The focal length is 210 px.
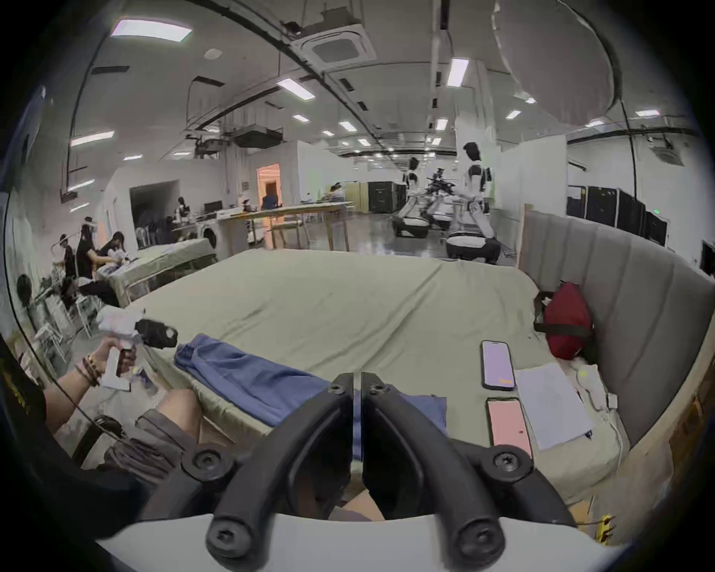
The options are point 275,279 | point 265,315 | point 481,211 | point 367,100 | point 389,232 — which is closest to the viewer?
point 265,315

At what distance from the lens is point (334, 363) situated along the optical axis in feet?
1.499

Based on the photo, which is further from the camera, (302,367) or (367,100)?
(367,100)

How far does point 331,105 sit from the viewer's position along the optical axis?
623.1cm

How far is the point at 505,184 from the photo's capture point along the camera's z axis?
8.941 ft

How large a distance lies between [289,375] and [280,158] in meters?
8.095

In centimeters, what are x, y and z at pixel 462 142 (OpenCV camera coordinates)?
(279.9, -383.2, 432.5)

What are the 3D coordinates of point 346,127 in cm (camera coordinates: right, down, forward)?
(-39.7, -569.0, 617.1)

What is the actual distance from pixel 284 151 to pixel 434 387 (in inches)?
320.91

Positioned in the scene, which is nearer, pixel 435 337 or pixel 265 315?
pixel 435 337

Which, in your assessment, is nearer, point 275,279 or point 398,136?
point 275,279

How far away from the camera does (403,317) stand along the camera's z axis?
0.619 meters

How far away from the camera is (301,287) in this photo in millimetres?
852

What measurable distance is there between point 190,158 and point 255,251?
23.842ft

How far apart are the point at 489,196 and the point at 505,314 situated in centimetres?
313.5

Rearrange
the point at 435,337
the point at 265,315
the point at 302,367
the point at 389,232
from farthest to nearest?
the point at 389,232 → the point at 265,315 → the point at 435,337 → the point at 302,367

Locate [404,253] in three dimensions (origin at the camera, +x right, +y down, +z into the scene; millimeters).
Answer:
(675, -472, 2963)

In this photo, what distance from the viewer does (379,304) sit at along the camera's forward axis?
699mm

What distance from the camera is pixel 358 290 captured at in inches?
31.85

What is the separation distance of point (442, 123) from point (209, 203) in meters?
8.407

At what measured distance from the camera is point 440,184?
2138 mm

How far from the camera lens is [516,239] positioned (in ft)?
8.503

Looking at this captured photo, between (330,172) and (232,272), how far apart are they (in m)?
8.345
